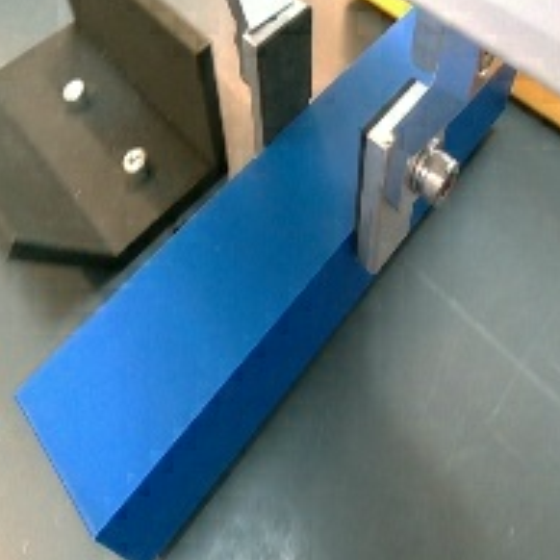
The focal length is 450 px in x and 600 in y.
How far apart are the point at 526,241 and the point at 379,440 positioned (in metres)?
0.091

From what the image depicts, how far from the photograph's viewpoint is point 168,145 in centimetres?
20.4

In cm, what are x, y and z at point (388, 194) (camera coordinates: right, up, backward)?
(2.7, 1.6, -11.2)

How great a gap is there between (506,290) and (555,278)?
0.068 ft

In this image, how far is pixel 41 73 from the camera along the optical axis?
0.752 ft

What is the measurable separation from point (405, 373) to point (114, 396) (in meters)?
0.097

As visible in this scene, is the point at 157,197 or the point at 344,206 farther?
the point at 157,197

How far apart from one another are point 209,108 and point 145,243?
1.90 inches

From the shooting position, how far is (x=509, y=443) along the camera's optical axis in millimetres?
144

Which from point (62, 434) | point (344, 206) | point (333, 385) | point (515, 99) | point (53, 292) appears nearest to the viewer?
point (62, 434)

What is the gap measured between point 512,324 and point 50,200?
0.179 meters

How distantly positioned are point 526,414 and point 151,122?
0.179 meters

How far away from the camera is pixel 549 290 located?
0.168m

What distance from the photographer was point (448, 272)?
17.4cm

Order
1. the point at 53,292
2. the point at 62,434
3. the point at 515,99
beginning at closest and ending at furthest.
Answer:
the point at 62,434, the point at 53,292, the point at 515,99

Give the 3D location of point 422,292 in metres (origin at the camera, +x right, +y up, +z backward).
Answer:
(0.055, -0.004, -0.171)

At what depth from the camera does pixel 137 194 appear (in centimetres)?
19.1

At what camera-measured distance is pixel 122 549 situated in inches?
4.25

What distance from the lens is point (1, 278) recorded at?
18.4cm

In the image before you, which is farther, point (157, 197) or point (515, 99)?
point (515, 99)

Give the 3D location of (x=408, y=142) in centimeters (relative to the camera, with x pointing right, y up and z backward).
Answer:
(3.1, 2.4, -10.6)

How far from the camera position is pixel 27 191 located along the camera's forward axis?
17.1 cm

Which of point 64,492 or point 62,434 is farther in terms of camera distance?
point 64,492
